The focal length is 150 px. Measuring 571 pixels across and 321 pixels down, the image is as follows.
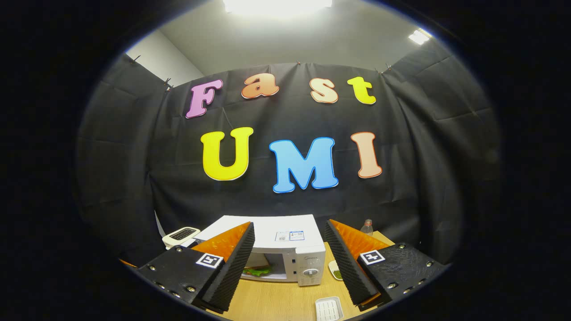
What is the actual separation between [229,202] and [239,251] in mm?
663

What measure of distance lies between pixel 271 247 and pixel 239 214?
1.339 ft

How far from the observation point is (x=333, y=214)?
2.263 ft

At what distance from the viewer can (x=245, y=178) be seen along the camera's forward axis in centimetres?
69.8

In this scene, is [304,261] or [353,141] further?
[353,141]

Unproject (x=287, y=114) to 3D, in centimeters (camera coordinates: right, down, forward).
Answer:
(0.3, -30.3, 73.8)

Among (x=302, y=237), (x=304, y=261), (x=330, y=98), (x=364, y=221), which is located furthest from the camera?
(x=330, y=98)

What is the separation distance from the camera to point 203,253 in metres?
0.067

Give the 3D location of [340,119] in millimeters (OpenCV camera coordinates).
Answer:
(309, -288, 745)

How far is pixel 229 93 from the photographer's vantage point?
28.59 inches

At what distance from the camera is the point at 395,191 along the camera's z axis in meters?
0.662

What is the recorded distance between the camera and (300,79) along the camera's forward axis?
30.12 inches

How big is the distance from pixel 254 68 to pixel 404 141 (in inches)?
45.25

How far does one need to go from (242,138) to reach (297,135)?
288mm

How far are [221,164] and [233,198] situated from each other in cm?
20.9

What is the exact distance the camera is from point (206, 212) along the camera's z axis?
2.173 ft

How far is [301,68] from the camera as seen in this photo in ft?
2.555

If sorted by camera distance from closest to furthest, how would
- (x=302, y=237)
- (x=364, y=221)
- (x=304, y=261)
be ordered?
1. (x=304, y=261)
2. (x=302, y=237)
3. (x=364, y=221)

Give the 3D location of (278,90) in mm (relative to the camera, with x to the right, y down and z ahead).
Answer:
(-49, -486, 740)

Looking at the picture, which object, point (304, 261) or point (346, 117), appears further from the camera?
point (346, 117)

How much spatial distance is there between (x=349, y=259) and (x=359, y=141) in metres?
0.788

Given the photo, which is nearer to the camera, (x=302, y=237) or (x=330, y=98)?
(x=302, y=237)

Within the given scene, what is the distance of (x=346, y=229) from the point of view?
4.64 inches
